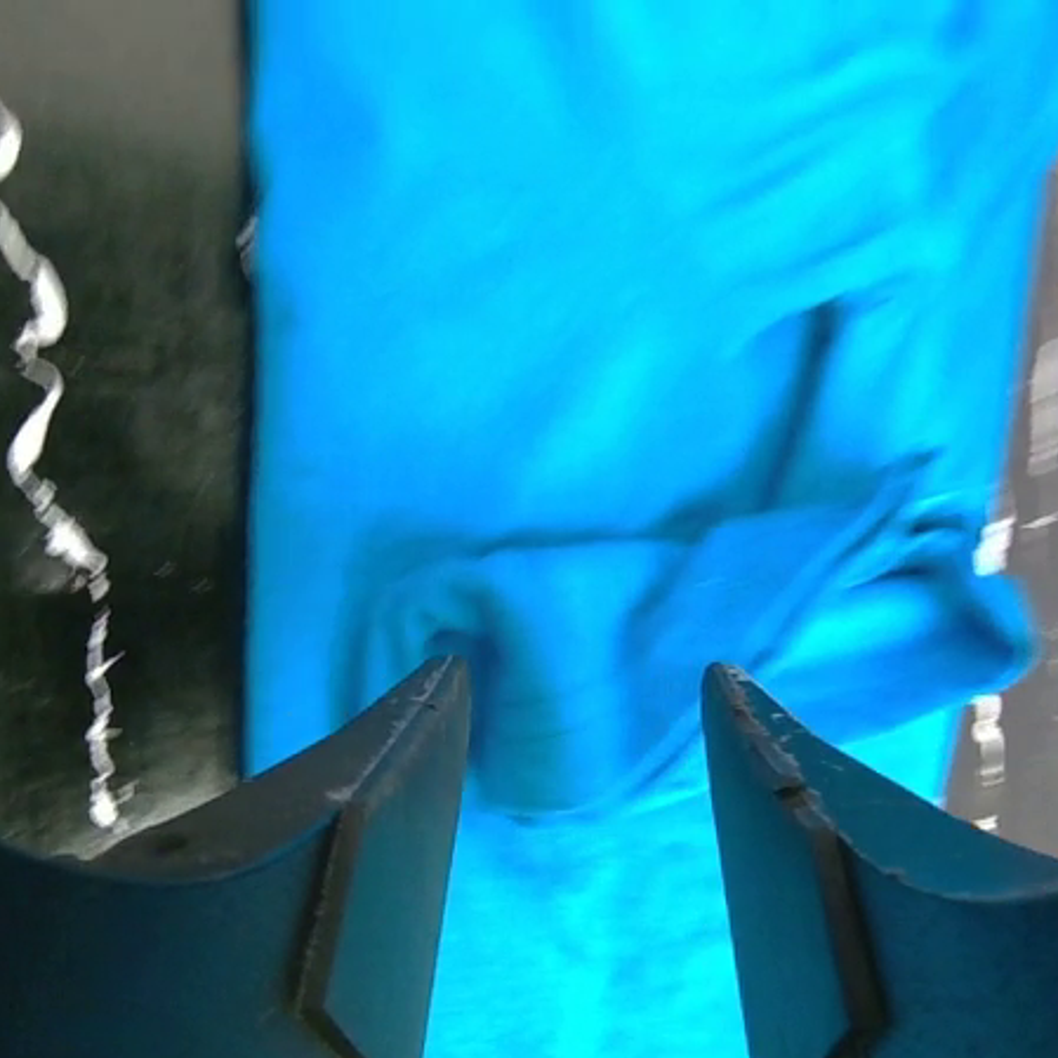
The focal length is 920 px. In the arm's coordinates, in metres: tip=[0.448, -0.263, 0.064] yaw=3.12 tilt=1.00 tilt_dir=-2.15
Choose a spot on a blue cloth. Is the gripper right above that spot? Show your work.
Blue cloth: at (644, 288)
Where the gripper would land: (503, 672)
Error right in the image ≈ 0.044 m
Error up in the image ≈ 0.079 m
Image right, in the arm's axes = (cos(yaw), sin(yaw)) = (cos(3.12), sin(3.12)) = (-1.000, 0.022)
Image up, in the arm's axes = (-sin(yaw), cos(yaw)) = (-0.022, -1.000)
Move = error right · image right + error up · image up = 0.044 · (-1.000, 0.022) + 0.079 · (-0.022, -1.000) = (-0.046, -0.078) m
Goal = tip + move = (0.448, -0.263) + (-0.046, -0.078) = (0.402, -0.341) m
Distance to move = √((-0.046)² + (-0.078)²) = 0.091 m
Lined up (within 0.02 m)? 0.091 ≥ 0.02, so no
